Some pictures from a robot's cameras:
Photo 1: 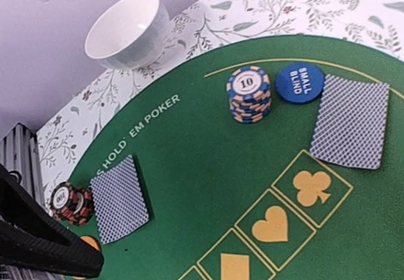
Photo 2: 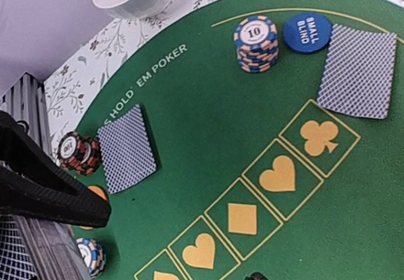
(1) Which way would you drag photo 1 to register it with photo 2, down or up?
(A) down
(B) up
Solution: B
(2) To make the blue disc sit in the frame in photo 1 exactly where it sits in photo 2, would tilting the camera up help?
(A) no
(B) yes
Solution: A
